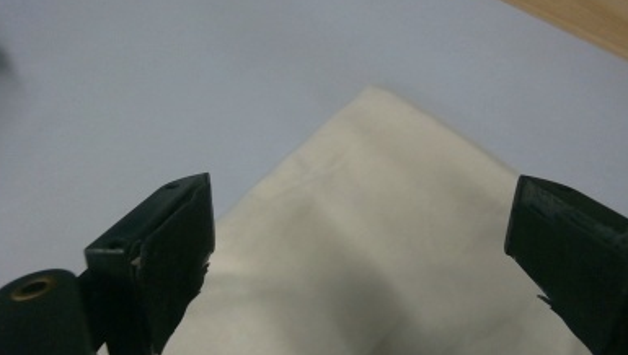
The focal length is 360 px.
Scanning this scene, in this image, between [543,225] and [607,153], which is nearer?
[543,225]

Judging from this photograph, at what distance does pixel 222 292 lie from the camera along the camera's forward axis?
176mm

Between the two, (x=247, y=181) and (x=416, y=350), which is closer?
(x=416, y=350)

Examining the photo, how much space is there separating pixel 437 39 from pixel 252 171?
15.8 cm

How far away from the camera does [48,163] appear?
23.2 centimetres

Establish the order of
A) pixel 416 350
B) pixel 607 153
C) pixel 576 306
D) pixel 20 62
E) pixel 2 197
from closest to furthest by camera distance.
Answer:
pixel 576 306
pixel 416 350
pixel 607 153
pixel 2 197
pixel 20 62

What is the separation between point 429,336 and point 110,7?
0.357 metres

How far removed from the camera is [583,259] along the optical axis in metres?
0.068

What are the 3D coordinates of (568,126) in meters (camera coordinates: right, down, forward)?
(0.146, -0.030, 0.198)

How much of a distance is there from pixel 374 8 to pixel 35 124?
0.259 m

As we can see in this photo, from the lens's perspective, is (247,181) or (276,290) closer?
(276,290)

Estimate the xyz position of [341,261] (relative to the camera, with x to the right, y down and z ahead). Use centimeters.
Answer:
(1.4, 4.2, 17.6)

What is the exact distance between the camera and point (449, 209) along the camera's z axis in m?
0.182

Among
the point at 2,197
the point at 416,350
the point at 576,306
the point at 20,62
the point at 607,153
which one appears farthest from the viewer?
the point at 20,62

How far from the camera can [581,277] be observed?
68mm

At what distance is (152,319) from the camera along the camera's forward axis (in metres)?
0.066

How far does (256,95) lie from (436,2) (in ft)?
0.507

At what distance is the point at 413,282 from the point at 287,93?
142 mm

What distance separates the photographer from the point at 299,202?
19.5cm

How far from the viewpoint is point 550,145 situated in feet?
0.633

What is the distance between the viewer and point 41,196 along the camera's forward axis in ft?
0.719

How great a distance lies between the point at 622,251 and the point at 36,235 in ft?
0.847

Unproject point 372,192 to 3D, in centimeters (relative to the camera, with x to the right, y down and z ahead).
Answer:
(3.2, 0.8, 19.2)
